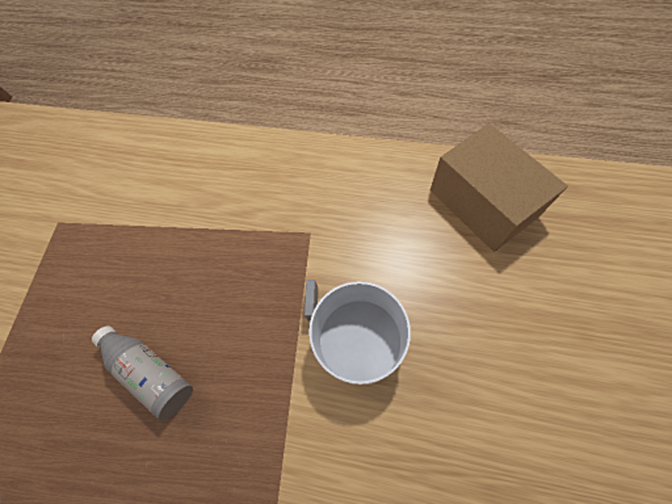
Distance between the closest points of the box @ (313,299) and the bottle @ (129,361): 7.2 inches
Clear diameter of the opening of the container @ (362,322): 4.8 inches
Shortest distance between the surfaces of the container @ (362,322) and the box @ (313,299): 0.3 inches
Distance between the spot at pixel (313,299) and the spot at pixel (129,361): 10.3 inches
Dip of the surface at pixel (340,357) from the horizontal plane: 0 degrees
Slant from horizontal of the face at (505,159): 0 degrees
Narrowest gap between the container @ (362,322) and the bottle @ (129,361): 7.2 inches
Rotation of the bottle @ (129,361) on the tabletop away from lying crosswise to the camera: 35 degrees
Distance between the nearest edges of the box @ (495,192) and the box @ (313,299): 10.1 inches
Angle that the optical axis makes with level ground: 67 degrees
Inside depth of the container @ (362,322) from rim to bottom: 3.2 inches
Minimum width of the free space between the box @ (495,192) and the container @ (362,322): 7.5 inches
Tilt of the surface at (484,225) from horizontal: 90 degrees
